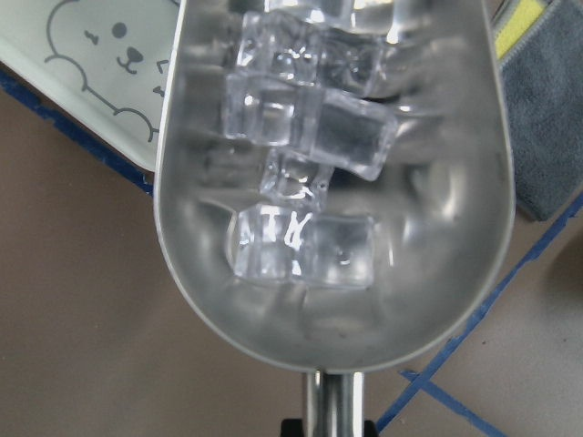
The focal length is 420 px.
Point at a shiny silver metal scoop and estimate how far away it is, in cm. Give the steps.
Pixel: (440, 202)
Edge pixels: (155, 196), (513, 196)
Size in the image = 513 - 155 = 358 px
Actual size ~ 12.2 cm
Depth = focal length * actual size / size in the image = 420 * 12.2 / 358 = 14.3 cm
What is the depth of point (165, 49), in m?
0.266
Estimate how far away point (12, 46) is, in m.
0.253
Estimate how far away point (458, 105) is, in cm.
15.7
